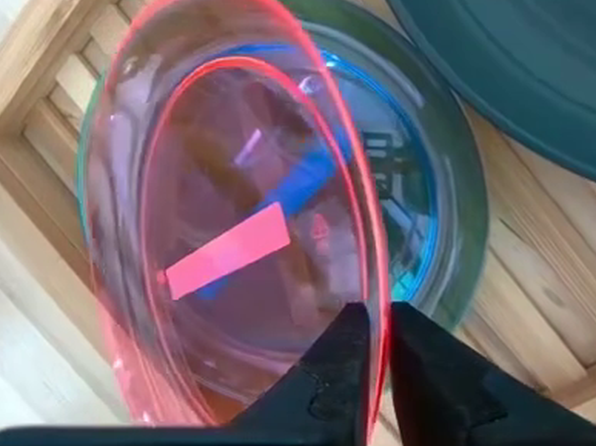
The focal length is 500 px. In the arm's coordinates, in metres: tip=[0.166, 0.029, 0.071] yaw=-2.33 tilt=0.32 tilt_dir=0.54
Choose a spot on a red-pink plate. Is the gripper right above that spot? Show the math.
Red-pink plate: at (231, 248)
Going straight down, the gripper lands at: (420, 251)
Gap right in the image ≈ -0.060 m
Gap up in the image ≈ -0.001 m
Image right, in the arm's axes = (cos(yaw), sin(yaw)) = (cos(-2.33), sin(-2.33)) = (-0.688, -0.725)
Image up, in the arm's axes = (-sin(yaw), cos(yaw)) = (0.725, -0.688)
Move = gap right × image right + gap up × image up = -0.060 × (-0.688, -0.725) + (-0.001) × (0.725, -0.688) = (0.041, 0.044) m
Target = tip + move = (0.166, 0.029) + (0.041, 0.044) = (0.207, 0.073) m
Length of the move = √(0.041² + 0.044²) = 0.060 m
Lined up (within 0.02 m)? 0.060 ≥ 0.02, so no
